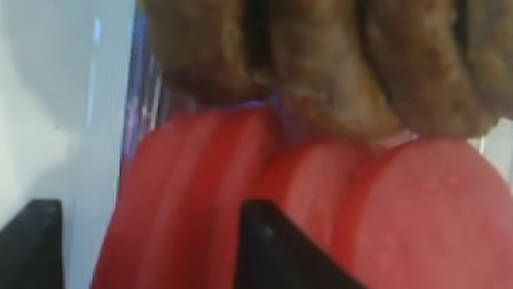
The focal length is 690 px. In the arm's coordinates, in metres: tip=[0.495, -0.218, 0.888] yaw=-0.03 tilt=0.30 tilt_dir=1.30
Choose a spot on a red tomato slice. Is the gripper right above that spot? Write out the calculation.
Red tomato slice: at (308, 181)
Going straight down, the gripper lands at: (151, 249)
Offset right in the image ≈ 0.035 m
Offset up in the image ≈ 0.008 m
Image right, in the arm's axes = (cos(yaw), sin(yaw)) = (cos(-0.03), sin(-0.03)) = (1.000, -0.030)
Image up, in the arm's axes = (-sin(yaw), cos(yaw)) = (0.030, 1.000)
Move = offset right · image right + offset up · image up = 0.035 · (1.000, -0.030) + 0.008 · (0.030, 1.000) = (0.035, 0.007) m
Goal = tip + move = (0.495, -0.218) + (0.035, 0.007) = (0.530, -0.211) m
Length of the move = √(0.035² + 0.007²) = 0.036 m
Lined up (within 0.02 m)? 0.036 ≥ 0.02, so no
